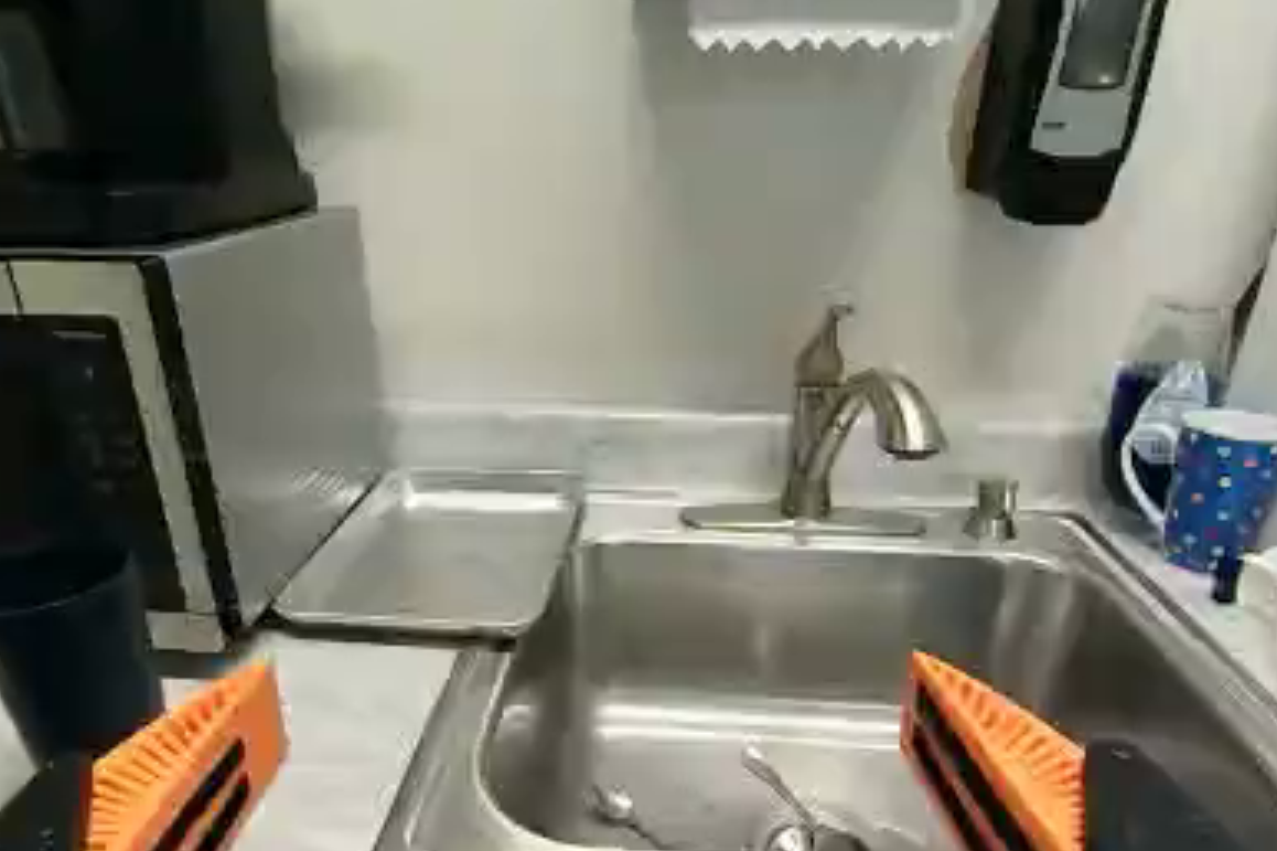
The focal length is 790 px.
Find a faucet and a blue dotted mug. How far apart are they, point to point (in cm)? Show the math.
Faucet: at (838, 408), depth: about 73.3 cm
Blue dotted mug: at (1235, 458), depth: about 69.8 cm
Gap across the image: about 34.7 cm
Depth gap = 73.3 - 69.8 = 3.5 cm
Total distance = sqrt(gap across the image^2 + depth gap^2) = sqrt(34.7^2 + 3.5^2) = 34.9 cm
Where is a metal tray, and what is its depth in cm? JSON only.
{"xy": [448, 551], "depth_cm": 80.6}
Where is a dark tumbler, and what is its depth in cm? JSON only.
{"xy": [61, 630], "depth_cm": 41.9}
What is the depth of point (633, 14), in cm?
77.0
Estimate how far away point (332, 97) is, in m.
0.828
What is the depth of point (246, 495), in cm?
62.0
